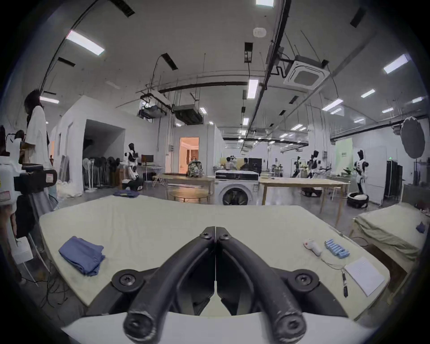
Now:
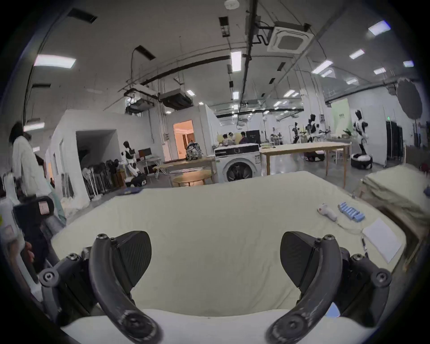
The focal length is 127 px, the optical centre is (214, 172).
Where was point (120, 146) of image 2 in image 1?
[125, 146]
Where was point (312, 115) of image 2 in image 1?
[315, 152]
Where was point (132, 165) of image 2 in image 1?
[132, 168]
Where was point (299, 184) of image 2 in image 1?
[291, 218]
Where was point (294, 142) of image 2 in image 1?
[294, 175]
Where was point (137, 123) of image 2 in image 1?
[147, 128]
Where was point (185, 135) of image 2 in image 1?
[189, 150]
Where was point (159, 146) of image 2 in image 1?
[162, 156]
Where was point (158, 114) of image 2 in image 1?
[168, 124]
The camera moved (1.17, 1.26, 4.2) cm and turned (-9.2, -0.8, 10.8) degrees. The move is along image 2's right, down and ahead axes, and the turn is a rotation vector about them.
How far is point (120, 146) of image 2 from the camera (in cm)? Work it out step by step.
Match in image 1: (125, 146)
Lens distortion: too large to triangulate
Depth ≈ 427.1 cm
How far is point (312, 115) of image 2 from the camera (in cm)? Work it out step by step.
Match in image 1: (315, 152)
Lens distortion: too large to triangulate
Depth ≈ 312.9 cm
